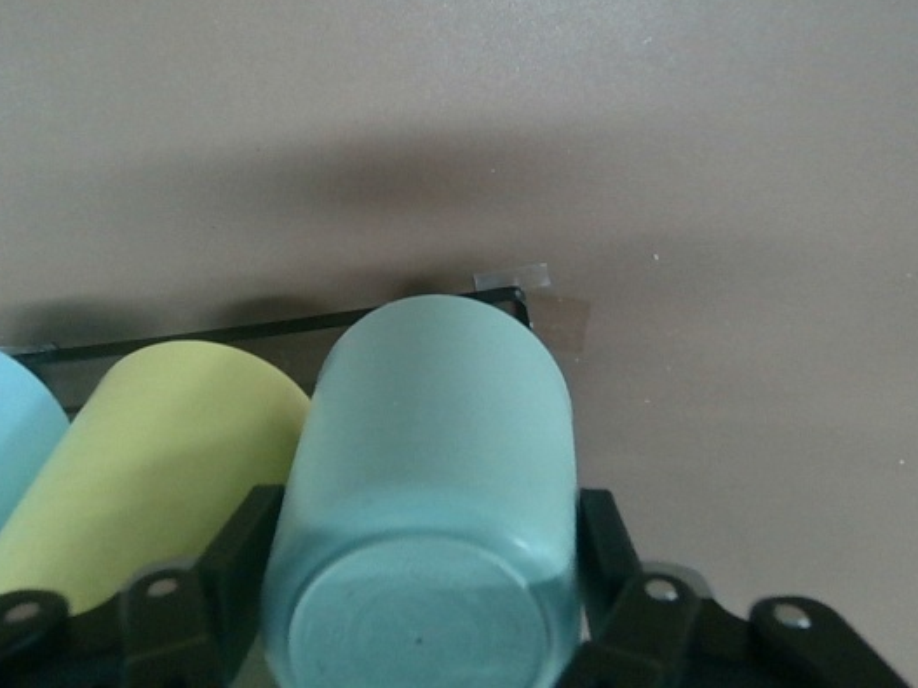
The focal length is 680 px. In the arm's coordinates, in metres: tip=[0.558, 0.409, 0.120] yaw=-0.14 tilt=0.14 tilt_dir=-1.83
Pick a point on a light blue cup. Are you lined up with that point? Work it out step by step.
Light blue cup: pixel (420, 565)
Where the gripper would land: (437, 518)
Error right in the picture ≈ 0.000 m
Error up in the picture ≈ 0.021 m (measured in the arm's xy plane; from this camera angle, the point appears below the landing spot)
Picture right, in the arm's axes = (cos(yaw), sin(yaw)) = (cos(-0.14), sin(-0.14)) = (0.990, -0.140)
Picture up, in the arm's axes = (-sin(yaw), cos(yaw)) = (0.140, 0.990)
Move = error right × picture right + error up × picture up = 0.000 × (0.990, -0.140) + 0.021 × (0.140, 0.990) = (0.003, 0.021) m
Target = tip + move = (0.558, 0.409) + (0.003, 0.021) = (0.561, 0.430) m
Length of the move = √(0.003² + 0.021²) = 0.021 m
Lined up (within 0.02 m)? 0.021 ≥ 0.02, so no
